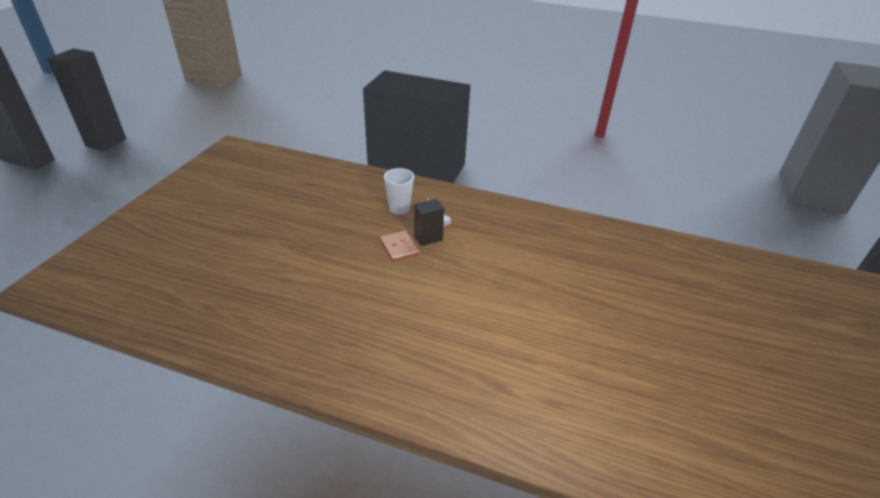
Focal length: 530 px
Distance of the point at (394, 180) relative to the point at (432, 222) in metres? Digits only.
0.177
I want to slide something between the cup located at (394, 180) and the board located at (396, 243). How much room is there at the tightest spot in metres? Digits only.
0.072
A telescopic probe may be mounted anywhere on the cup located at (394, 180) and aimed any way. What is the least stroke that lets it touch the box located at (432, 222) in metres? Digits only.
0.079
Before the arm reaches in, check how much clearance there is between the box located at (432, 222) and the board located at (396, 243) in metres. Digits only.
0.013
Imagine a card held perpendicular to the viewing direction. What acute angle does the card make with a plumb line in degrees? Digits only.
39
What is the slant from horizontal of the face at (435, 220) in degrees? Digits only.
90
